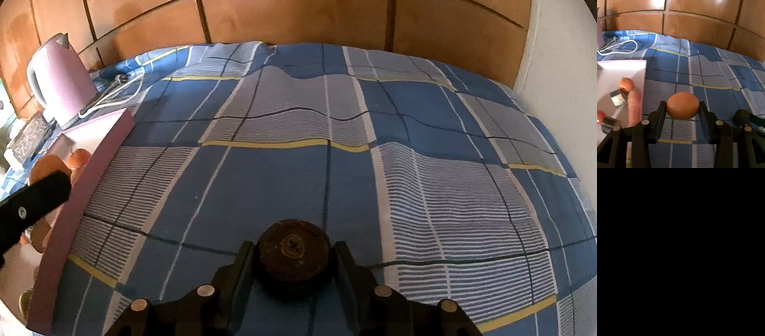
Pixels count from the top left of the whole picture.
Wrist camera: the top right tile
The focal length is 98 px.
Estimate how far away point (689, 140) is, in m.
0.149
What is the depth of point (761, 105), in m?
0.230
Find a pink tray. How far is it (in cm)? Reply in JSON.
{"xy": [622, 65], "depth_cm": 25.8}
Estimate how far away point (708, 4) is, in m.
0.369
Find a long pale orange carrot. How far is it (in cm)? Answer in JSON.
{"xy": [635, 108], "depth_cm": 15.6}
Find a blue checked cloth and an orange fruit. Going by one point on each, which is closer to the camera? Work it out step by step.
Blue checked cloth: pixel (722, 78), depth ≈ 30.9 cm
Orange fruit: pixel (683, 105), depth ≈ 10.1 cm
Depths: 10.1 < 30.9
Closer: orange fruit
